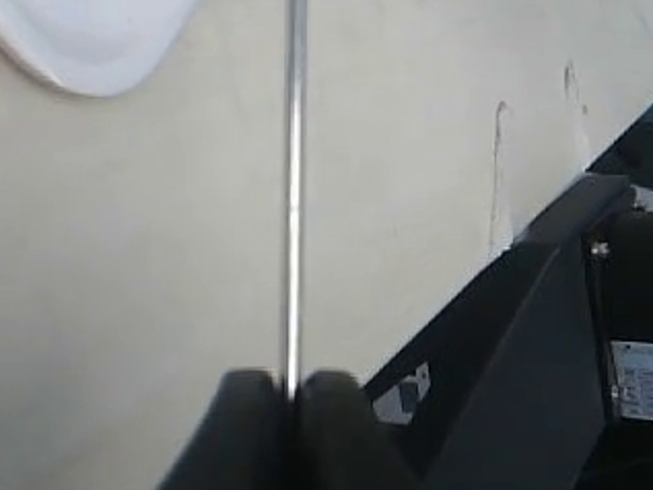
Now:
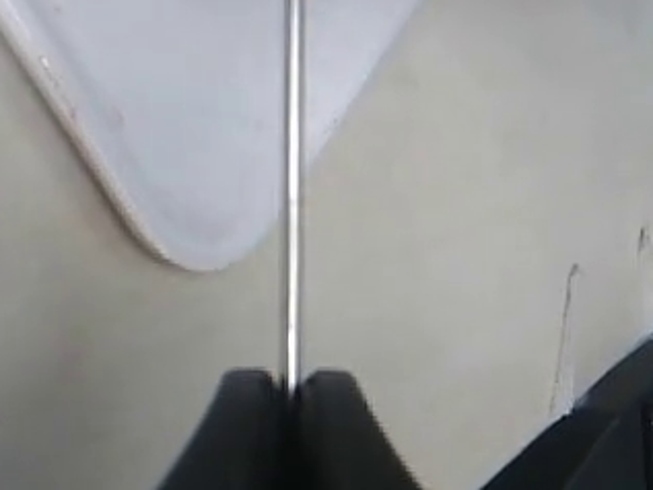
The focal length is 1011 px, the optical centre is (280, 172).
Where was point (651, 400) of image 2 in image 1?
[590, 228]
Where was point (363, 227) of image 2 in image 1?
[274, 60]
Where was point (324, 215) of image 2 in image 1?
[229, 46]
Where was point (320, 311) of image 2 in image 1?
[236, 147]
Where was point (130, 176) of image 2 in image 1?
out of view
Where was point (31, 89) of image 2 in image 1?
out of view
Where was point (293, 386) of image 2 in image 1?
on the gripper
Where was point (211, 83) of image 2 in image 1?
out of view
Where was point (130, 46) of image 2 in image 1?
out of view
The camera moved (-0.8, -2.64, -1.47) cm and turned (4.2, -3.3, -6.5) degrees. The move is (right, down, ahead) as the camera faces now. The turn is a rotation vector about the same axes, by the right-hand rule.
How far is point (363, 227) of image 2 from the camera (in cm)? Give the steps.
Match in image 1: (274, 60)
Lens distortion: small
Without the rotation = (274, 60) rotated by (-4.2, 3.3, 6.5) degrees = (341, 138)
Disparity in y = 138 - 227 = -89 px
Pixels from centre = 138 - 172 = -34 px
Depth = (focal length × move down - pixels from centre × move ahead) / disparity = (1011 × (-2.64) - (-34) × (-1.47)) / (-89) = (-2669.04 - 49.98) / (-89) = -2719.02 / (-89) = 30.6 cm
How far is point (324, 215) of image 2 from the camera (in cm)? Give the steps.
Match in image 1: (229, 46)
Lens distortion: small
Without the rotation = (229, 46) rotated by (-4.2, 3.3, 6.5) degrees = (298, 119)
Disparity in y = 119 - 215 = -96 px
Pixels from centre = 119 - 172 = -53 px
Depth = (focal length × move down - pixels from centre × move ahead) / disparity = (1011 × (-2.64) - (-53) × (-1.47)) / (-96) = (-2669.04 - 77.91) / (-96) = -2746.95 / (-96) = 28.6 cm
